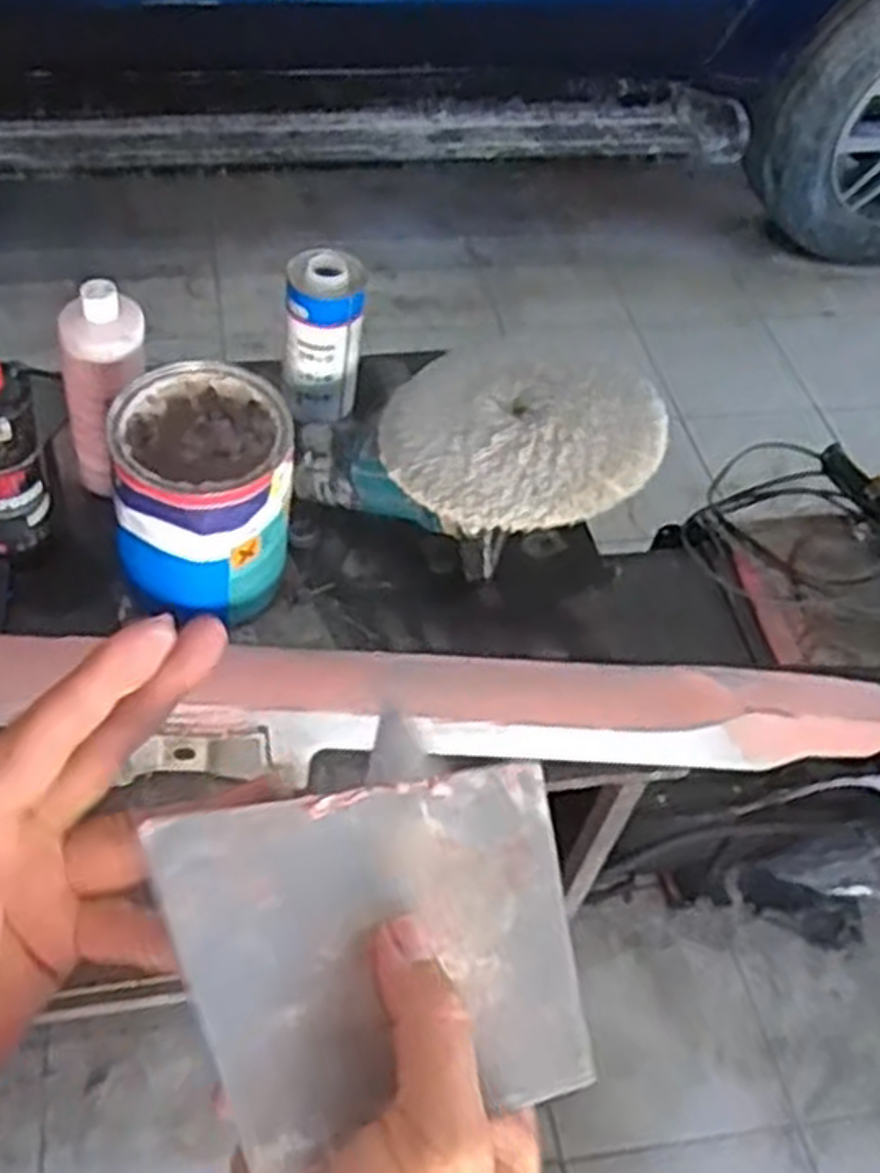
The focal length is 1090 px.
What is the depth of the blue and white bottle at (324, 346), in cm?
116.5
